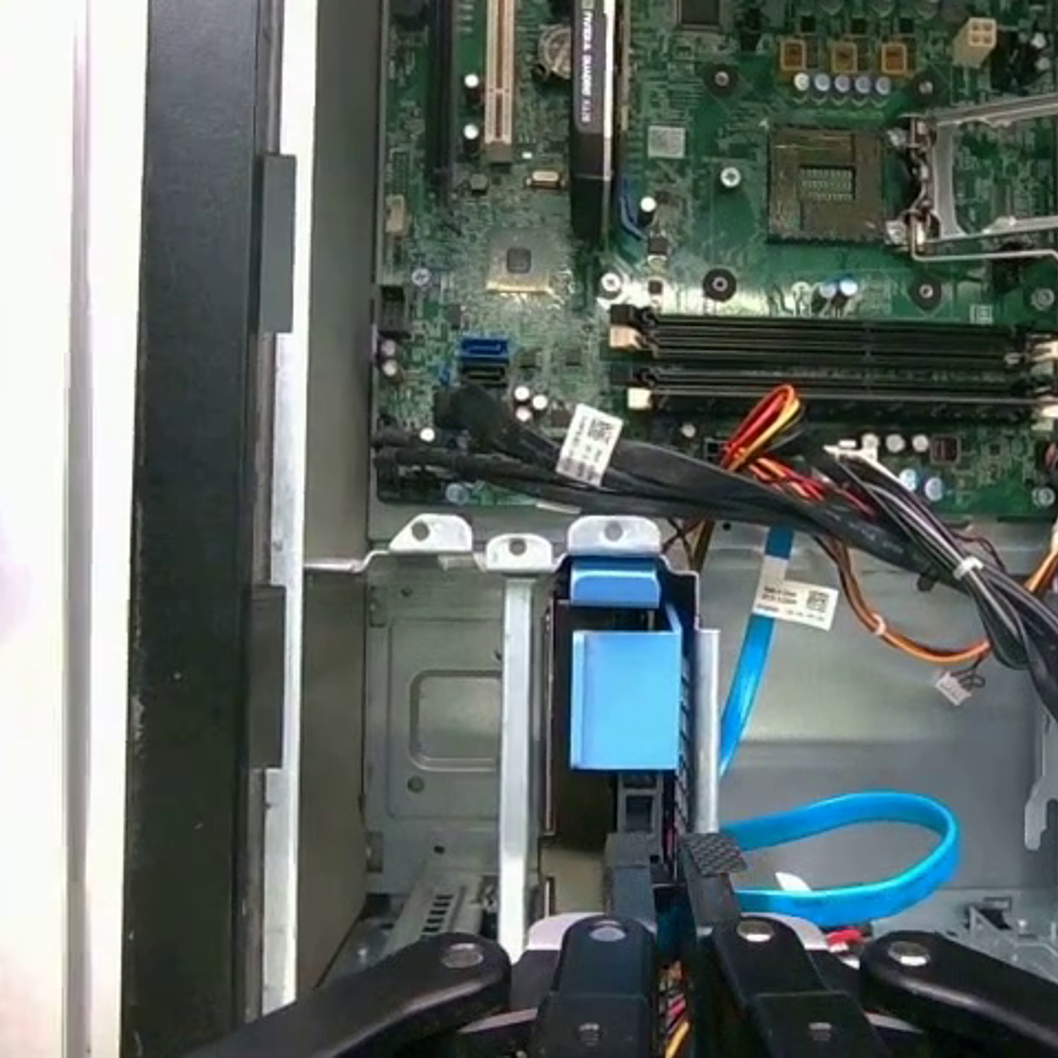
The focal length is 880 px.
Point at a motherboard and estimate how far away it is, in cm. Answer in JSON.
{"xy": [646, 203], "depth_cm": 30.1}
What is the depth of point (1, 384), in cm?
31.7
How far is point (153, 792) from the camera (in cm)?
14.5
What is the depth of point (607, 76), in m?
0.241
